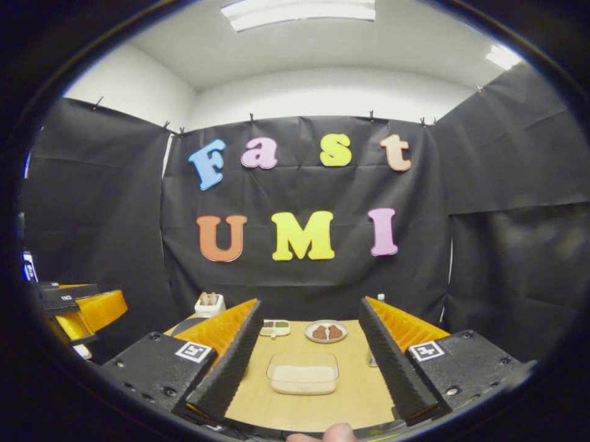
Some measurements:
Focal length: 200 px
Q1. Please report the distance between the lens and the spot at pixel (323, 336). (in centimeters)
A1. about 75.2 centimeters

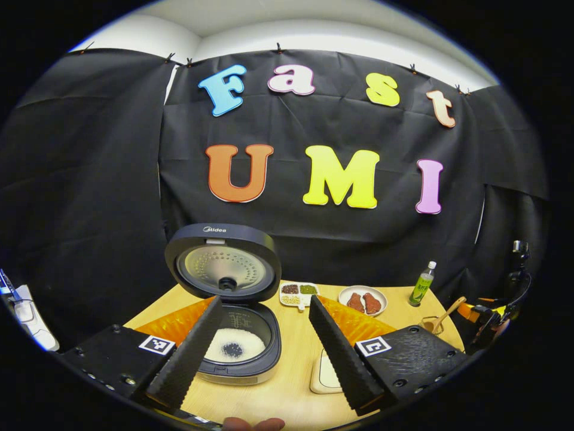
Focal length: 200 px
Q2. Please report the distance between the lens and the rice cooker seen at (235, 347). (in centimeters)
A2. about 32.6 centimeters

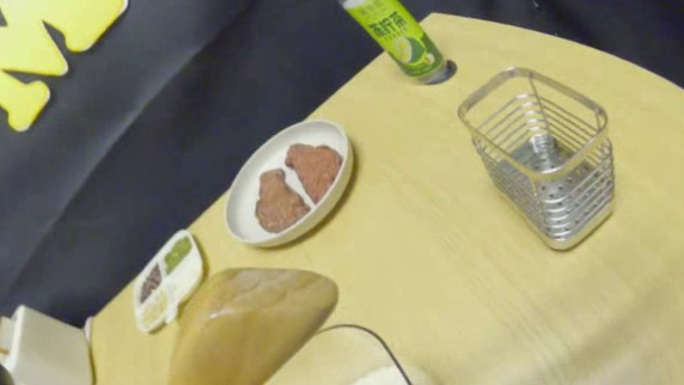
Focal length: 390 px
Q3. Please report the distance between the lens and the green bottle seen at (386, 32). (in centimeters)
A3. about 42.9 centimeters

